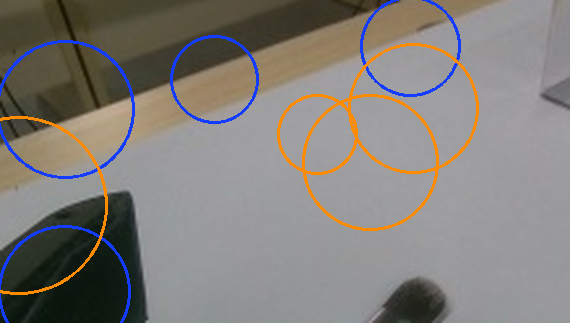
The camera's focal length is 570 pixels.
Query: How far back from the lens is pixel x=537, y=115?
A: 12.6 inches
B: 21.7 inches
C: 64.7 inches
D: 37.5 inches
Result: A
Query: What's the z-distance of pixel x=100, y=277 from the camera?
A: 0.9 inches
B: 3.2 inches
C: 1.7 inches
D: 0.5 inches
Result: B
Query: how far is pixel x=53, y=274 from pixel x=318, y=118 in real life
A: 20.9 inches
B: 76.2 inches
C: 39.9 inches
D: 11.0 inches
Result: D
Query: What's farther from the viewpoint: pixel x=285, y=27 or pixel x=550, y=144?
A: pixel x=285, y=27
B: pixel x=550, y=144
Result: A
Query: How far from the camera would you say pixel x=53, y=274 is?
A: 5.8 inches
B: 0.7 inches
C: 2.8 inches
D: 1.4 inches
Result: C
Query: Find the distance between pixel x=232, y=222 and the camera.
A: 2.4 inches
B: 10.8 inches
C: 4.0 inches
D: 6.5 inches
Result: B
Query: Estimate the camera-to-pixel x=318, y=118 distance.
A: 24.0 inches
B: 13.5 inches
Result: B
